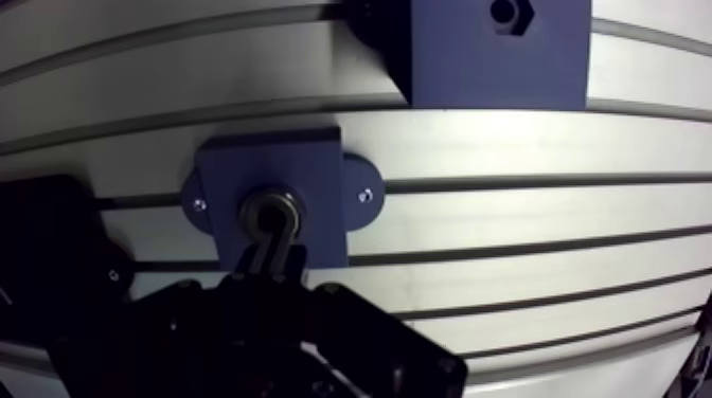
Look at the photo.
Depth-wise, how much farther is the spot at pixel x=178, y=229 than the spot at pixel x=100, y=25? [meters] 0.061 metres
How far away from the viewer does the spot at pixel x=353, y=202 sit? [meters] 0.226 metres
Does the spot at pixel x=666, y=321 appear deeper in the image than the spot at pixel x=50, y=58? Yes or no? Yes
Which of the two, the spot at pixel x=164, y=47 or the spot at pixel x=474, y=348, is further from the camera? The spot at pixel x=474, y=348
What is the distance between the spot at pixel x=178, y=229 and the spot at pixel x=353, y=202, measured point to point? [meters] 0.115 metres
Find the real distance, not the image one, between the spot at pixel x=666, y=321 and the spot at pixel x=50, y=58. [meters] 0.562 metres
